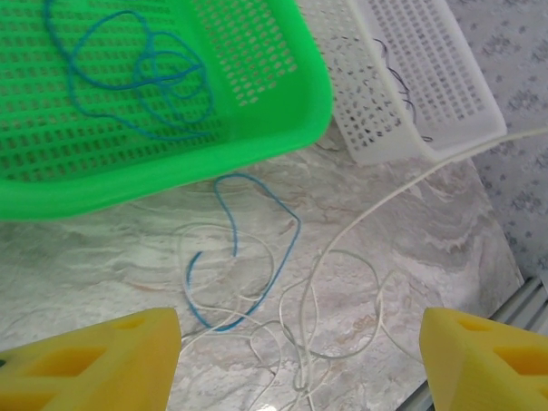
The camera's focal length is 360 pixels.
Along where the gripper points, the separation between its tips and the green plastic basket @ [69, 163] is 14.9 cm.
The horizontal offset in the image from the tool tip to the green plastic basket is 15.2 cm to the left.
